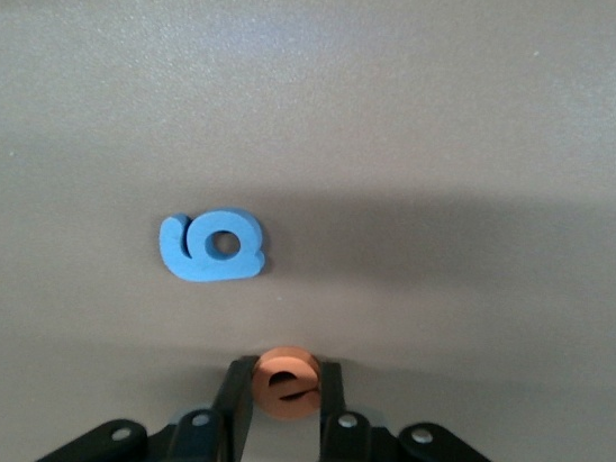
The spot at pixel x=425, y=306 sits 15.6 centimetres from the camera.
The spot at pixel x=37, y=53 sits 14.2 centimetres from the camera.
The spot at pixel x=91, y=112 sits 14.5 centimetres from the camera.
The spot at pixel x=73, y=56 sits 14.2 centimetres from the camera.
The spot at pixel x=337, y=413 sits 12.2 centimetres from the camera.
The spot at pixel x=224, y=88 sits 14.3 centimetres from the camera.
